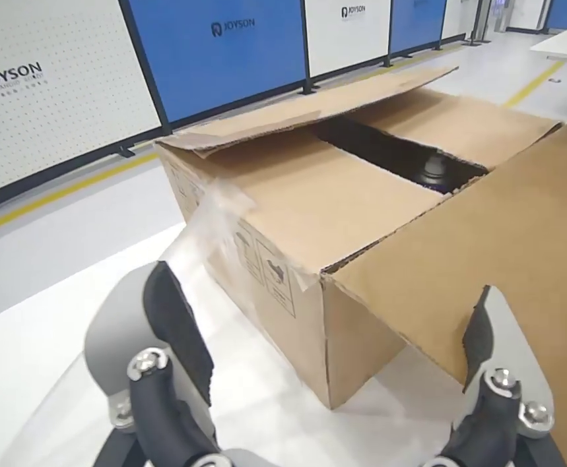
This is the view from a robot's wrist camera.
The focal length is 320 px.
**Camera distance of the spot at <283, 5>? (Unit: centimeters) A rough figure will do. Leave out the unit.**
279

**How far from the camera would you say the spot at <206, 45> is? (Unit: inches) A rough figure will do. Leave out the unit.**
97

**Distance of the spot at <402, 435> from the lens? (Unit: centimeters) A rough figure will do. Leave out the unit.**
22

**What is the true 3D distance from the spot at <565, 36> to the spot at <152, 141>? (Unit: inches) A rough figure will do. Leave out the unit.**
106

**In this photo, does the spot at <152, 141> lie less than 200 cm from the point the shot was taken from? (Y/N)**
N.

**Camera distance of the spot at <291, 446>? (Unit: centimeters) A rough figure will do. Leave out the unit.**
23

